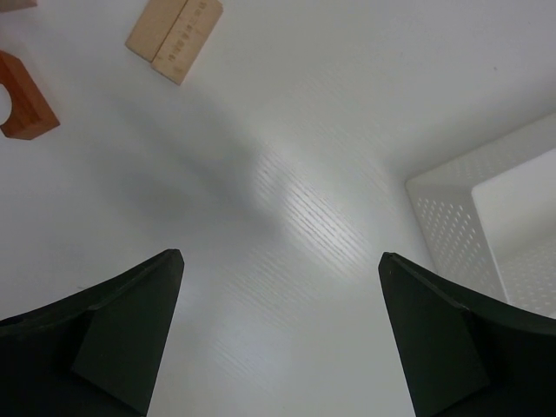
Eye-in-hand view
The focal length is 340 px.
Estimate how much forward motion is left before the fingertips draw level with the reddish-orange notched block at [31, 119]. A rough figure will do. approximately 14 centimeters
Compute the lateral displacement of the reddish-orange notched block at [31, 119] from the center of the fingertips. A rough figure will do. left: 19 centimeters
